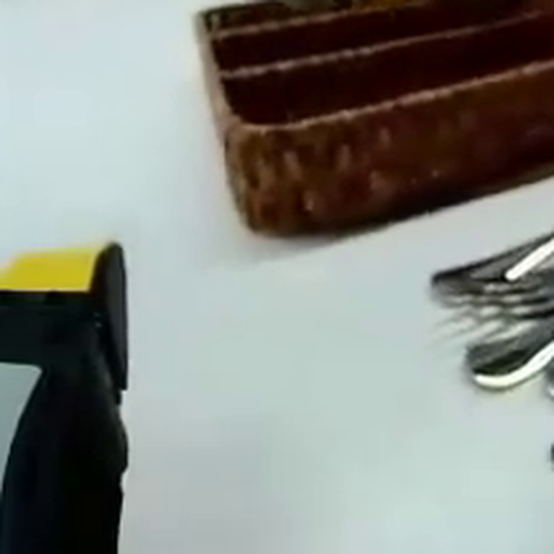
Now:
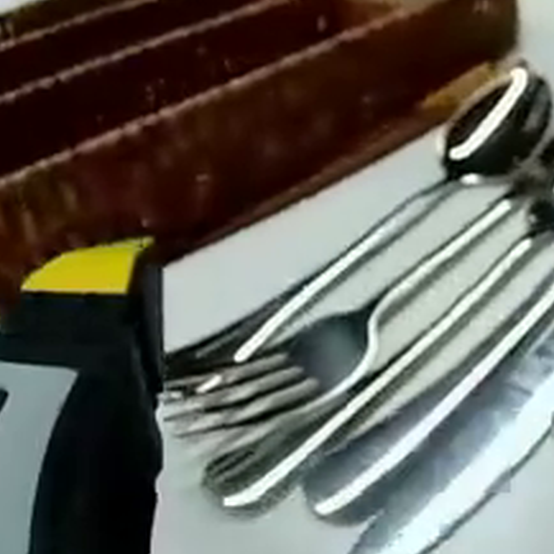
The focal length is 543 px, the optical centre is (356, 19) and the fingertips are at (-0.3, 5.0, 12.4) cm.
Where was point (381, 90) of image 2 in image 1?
out of view
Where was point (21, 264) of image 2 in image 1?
[326, 189]
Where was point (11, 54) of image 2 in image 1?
[302, 29]
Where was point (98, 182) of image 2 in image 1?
[408, 130]
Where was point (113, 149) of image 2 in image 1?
[432, 106]
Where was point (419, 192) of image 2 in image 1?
out of view
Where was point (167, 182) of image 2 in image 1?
[460, 141]
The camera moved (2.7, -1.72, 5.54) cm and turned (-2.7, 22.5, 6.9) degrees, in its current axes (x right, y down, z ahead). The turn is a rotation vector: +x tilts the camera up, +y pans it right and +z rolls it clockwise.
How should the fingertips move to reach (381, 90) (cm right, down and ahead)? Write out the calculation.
In image 1: out of view, so can't triangulate
Depth by eye ≈ 25.4 cm
Right of the camera = (x - centre x) * depth / focal length = (381 - 356) * 25.4 / 543 = 1.2 cm
Down from the camera = (y - centre y) * depth / focal length = (90 - 19) * 25.4 / 543 = 3.3 cm
Offset = (right, down, depth) - fingertips = (1.2, 3.3, 25.4) - (-0.3, 5.0, 12.4) = (1.5, -1.7, 13.0) cm
If I closed now, would that point be between the fingertips? no
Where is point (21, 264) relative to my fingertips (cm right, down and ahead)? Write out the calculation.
In image 1: (326, 189)
Lens distortion: too large to triangulate
Depth by eye ≈ 14.6 cm
Right of the camera ≈ -11.5 cm
Down from the camera ≈ 8.4 cm
Offset = (right, down, depth) - fingertips = (-11.5, 8.4, 14.6) - (-0.3, 5.0, 12.4) = (-11.2, 3.4, 2.2) cm
If I closed now, would that point be between the fingertips? no
